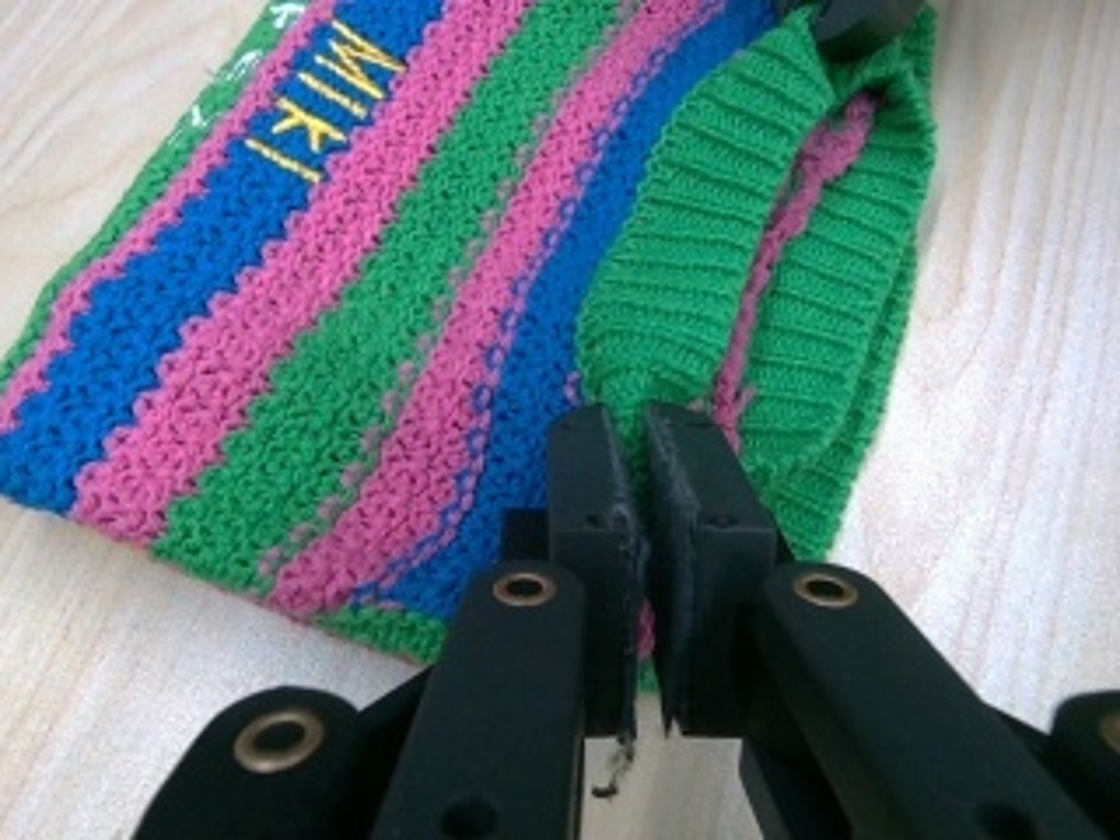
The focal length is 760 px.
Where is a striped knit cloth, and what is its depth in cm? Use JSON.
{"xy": [397, 334], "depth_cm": 10.4}
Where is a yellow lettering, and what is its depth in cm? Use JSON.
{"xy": [327, 92], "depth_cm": 12.3}
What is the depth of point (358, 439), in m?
0.098
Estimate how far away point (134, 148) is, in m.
0.161
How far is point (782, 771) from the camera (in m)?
0.069
